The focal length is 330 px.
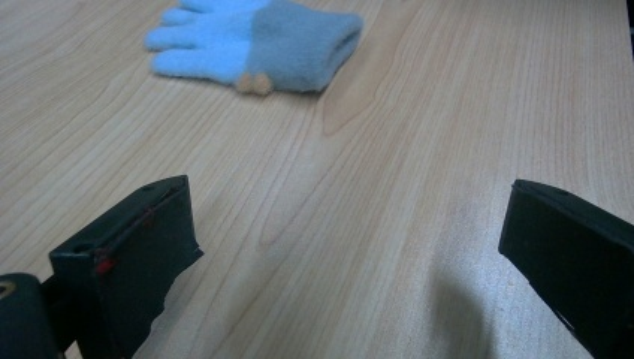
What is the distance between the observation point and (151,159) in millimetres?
148

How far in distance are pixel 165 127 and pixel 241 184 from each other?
0.056m

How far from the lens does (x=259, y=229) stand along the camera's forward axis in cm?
12.4

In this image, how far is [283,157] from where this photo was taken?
14.4cm

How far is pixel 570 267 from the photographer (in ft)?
0.227

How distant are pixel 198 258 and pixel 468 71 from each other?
15.9 centimetres

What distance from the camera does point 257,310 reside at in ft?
0.353

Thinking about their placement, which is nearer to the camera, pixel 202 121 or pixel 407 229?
pixel 407 229

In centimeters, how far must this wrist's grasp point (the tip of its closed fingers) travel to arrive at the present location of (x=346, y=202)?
1.6

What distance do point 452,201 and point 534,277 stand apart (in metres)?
0.050

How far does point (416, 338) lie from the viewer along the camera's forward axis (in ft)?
0.328

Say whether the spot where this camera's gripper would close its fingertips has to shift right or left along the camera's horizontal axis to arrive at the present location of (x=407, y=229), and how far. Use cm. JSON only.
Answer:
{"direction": "right", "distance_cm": 2.4}

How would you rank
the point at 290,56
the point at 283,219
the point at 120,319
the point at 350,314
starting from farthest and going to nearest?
the point at 290,56
the point at 283,219
the point at 350,314
the point at 120,319

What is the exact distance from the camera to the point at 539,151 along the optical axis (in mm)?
137

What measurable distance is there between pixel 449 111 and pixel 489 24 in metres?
0.082

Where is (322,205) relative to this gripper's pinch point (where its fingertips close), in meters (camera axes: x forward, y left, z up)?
(0.015, 0.008, -0.003)

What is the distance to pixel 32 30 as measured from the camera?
0.222m

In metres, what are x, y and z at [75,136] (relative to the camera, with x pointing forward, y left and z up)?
(0.160, 0.120, 0.021)

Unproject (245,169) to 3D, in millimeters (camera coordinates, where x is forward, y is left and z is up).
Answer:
(141, 31, 4)

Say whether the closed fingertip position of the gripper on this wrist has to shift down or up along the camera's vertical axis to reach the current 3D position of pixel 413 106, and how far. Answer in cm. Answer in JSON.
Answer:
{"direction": "up", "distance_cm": 4.3}

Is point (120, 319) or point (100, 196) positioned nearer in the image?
point (120, 319)

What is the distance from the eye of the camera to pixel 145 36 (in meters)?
0.199

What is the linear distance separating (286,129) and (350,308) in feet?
0.280

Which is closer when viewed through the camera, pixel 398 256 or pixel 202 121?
pixel 398 256

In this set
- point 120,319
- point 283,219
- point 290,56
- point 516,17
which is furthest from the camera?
point 516,17

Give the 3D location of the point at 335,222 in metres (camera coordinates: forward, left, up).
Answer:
(0.125, -0.007, -0.016)

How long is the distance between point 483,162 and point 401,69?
2.71 inches
